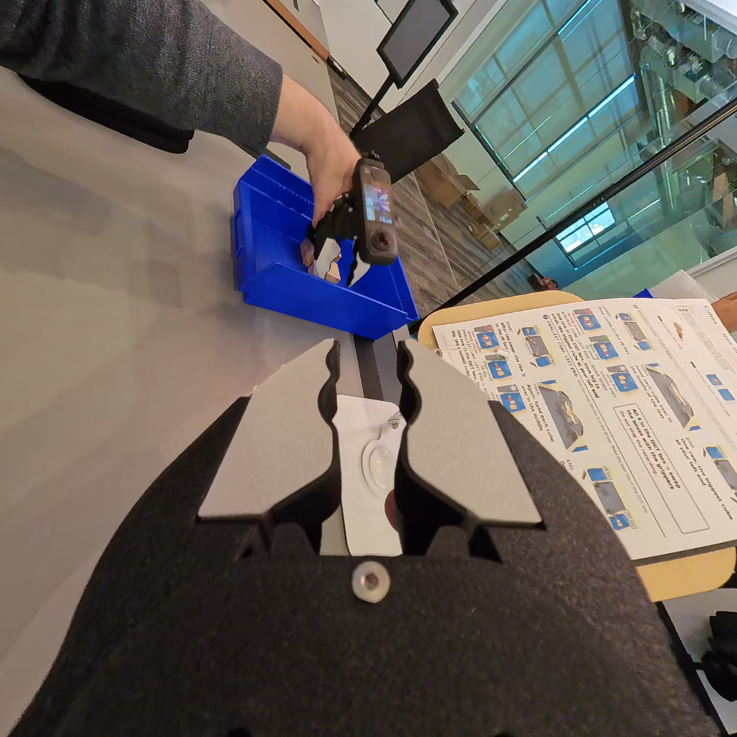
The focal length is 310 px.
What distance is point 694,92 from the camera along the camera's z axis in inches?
137.82

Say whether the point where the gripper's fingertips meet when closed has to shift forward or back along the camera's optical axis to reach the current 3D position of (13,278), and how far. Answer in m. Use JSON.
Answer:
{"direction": "forward", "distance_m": 0.133}

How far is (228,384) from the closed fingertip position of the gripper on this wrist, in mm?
281

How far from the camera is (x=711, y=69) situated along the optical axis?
3187mm

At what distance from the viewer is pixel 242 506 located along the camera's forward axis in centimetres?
6.3

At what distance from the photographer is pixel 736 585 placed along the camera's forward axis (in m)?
1.122

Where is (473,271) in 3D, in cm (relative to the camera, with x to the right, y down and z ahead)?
(140.9, -130.1, 416.7)

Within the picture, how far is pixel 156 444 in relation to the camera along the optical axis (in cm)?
29.2

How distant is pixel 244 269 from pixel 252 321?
0.070m

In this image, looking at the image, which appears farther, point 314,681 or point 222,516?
point 222,516

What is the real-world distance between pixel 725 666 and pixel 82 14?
14.736ft

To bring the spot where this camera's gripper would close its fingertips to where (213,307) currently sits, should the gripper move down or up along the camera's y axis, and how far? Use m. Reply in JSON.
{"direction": "up", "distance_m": 0.069}

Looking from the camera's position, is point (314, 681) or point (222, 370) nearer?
point (314, 681)

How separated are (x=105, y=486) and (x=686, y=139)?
206.3 cm

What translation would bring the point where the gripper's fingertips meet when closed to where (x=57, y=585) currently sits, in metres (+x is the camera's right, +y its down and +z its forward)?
(-0.218, 0.162, 0.073)

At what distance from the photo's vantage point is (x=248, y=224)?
1.442ft

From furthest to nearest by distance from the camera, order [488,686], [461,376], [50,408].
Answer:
[50,408], [461,376], [488,686]

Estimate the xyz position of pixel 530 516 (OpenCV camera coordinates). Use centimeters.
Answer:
(3.3, 3.0, 6.3)

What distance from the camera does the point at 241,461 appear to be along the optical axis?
7.2 centimetres

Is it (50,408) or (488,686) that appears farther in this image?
(50,408)

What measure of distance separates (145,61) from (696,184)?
5686 mm

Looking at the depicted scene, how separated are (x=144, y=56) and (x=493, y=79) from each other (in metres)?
6.073

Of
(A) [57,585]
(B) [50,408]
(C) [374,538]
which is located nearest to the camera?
(A) [57,585]

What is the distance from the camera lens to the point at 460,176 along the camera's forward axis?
175.06 inches

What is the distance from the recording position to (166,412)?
31.0 cm

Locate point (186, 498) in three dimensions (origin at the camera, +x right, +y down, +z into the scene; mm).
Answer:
(-38, 27, 65)

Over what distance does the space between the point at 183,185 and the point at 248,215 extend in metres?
0.114
